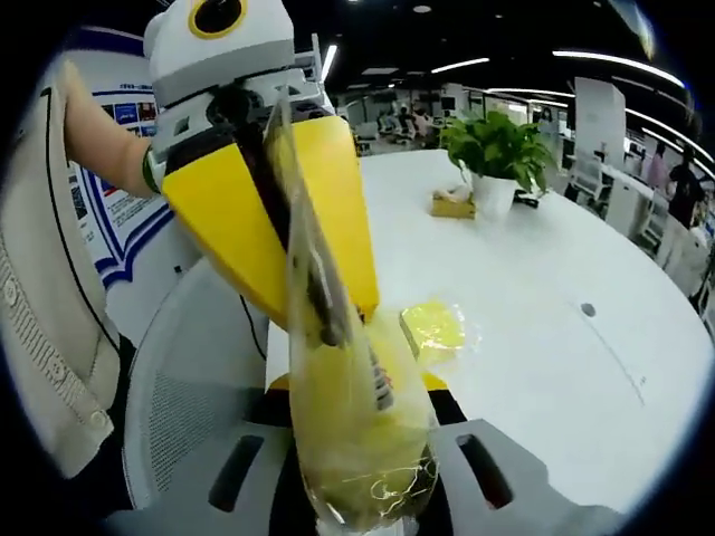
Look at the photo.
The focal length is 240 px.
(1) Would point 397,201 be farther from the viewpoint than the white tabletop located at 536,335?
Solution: Yes
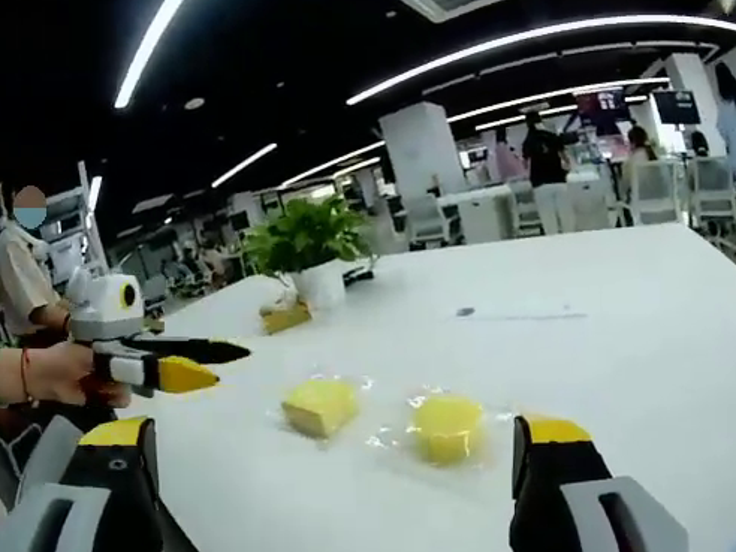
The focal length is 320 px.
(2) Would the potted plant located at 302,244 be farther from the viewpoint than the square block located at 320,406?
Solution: Yes
